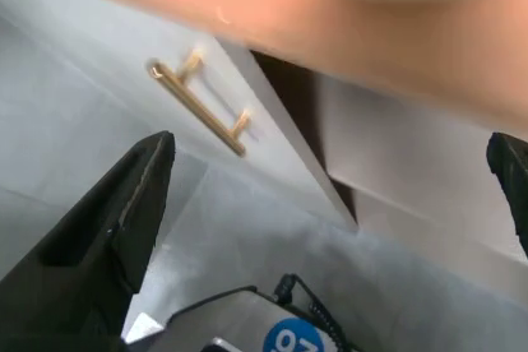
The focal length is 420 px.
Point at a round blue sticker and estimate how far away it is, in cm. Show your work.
Position in the image: (292, 347)
Opposite edges: (264, 346), (323, 346)
Span in pixels = 323 - 264 = 59 px
Physical span ≈ 9.6 cm
Depth = focal length × physical span / span in pixels = 420 × 9.6 / 59 = 68.3 cm
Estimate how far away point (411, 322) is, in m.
0.804
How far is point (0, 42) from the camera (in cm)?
53.8
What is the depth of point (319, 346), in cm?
65.9
